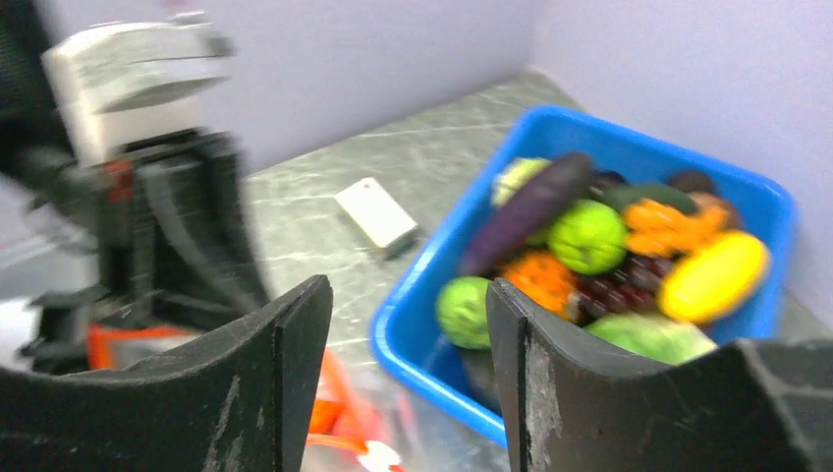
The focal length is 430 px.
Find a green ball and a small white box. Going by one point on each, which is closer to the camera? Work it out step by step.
Green ball: at (461, 300), depth ≈ 40.0 cm
Small white box: at (389, 226), depth ≈ 56.1 cm
Comparison: 40.0 < 56.1
Closer to the camera: green ball
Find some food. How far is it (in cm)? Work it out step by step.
Position in the image: (715, 277)
Opposite edges: (664, 313), (765, 247)
Apparent size = √((765 − 664)² + (313 − 247)²) = 121 px
Actual size ≈ 11.3 cm
Depth = focal length × actual size / apparent size = 430 × 11.3 / 121 = 40.2 cm
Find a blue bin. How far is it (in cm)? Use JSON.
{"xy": [397, 322], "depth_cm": 39.8}
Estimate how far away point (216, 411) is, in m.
0.068
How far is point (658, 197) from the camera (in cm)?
41.7
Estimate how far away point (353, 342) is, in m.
0.509
